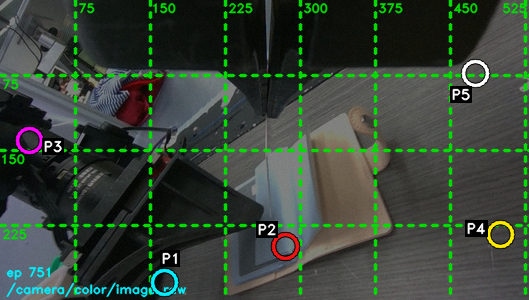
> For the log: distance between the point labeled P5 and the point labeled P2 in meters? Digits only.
0.170
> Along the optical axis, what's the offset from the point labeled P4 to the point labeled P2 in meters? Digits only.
0.079
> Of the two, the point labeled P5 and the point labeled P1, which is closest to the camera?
point labeled P5
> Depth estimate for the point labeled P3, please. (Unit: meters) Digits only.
0.204
